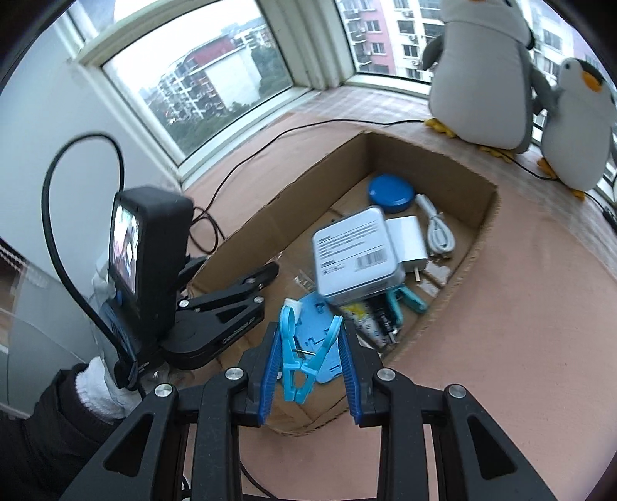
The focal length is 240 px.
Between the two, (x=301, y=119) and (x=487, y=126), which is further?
(x=301, y=119)

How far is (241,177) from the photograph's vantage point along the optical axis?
36.6 centimetres

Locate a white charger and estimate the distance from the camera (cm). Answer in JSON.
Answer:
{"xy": [408, 243], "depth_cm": 19.2}

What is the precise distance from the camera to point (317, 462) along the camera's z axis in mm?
155

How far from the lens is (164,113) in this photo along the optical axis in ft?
1.107

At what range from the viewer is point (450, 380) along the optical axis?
157 mm

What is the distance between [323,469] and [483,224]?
0.261 meters

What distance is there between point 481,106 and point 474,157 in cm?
8.0

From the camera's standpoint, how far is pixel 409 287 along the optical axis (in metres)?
0.201

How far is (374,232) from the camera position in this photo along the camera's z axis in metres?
0.182

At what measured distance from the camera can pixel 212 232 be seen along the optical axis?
0.322m

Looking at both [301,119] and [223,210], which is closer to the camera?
[223,210]

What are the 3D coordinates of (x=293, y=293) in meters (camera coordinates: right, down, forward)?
(-0.016, 0.025, 0.234)

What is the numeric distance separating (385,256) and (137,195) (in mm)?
172

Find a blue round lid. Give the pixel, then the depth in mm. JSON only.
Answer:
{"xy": [389, 193], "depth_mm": 235}

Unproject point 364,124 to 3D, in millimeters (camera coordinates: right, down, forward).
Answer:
(94, -245, 347)

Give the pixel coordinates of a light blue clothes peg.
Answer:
(304,353)

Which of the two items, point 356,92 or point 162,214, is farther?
point 356,92

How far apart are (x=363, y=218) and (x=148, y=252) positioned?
160mm

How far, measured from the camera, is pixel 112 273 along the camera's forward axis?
0.125 meters

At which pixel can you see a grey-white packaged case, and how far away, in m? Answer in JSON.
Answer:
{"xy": [354, 257], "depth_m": 0.182}
